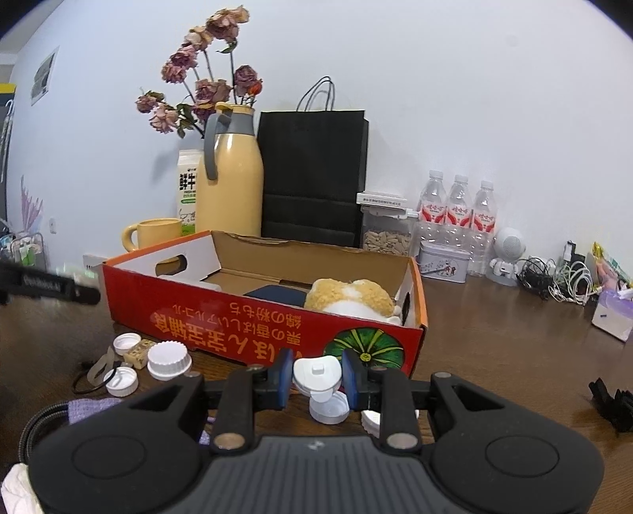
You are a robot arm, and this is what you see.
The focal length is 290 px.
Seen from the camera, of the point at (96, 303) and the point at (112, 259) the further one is the point at (112, 259).
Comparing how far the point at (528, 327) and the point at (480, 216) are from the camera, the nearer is the point at (528, 327).
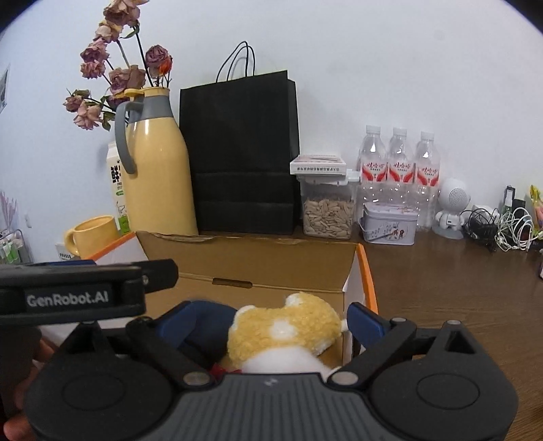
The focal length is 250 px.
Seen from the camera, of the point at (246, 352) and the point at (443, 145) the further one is the point at (443, 145).
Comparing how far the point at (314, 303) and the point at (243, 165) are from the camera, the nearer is the point at (314, 303).
